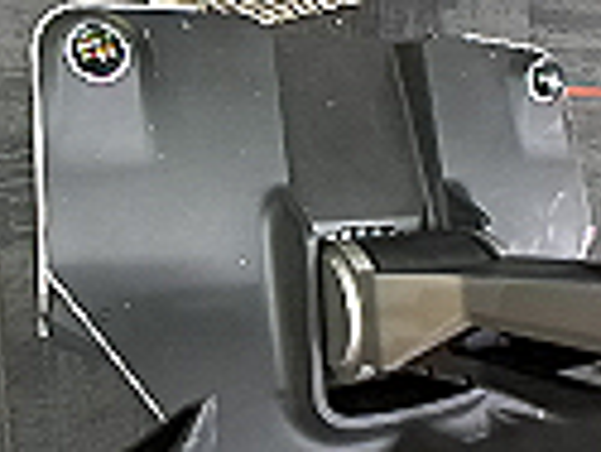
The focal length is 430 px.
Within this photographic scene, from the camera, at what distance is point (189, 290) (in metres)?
0.38

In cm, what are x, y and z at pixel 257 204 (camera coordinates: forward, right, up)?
(42.0, -4.3, 2.1)

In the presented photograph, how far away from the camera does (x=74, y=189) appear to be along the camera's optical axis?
357 millimetres

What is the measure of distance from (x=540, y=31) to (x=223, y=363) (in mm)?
1022

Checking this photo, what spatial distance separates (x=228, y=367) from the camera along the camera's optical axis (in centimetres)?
38.6

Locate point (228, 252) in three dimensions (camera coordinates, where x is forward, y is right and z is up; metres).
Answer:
(0.401, -0.068, -0.025)

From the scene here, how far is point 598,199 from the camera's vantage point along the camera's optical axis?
1.08 m

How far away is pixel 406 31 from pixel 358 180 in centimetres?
49.6

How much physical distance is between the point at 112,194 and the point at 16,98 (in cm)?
35.0

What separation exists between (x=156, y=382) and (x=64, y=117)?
243mm

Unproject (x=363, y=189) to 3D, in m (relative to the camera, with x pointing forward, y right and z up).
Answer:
(0.502, 0.071, 0.041)

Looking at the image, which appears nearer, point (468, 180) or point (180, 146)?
point (180, 146)

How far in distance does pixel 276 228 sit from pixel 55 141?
20.8 cm

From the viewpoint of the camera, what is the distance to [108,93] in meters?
0.38

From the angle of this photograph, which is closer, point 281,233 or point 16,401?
point 281,233

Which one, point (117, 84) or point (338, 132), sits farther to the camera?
point (338, 132)

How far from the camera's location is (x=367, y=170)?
511 millimetres

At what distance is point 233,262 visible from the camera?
40.2cm

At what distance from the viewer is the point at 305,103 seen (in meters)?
0.50

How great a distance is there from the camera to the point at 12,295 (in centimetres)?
57.3

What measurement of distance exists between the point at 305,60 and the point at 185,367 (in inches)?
14.56
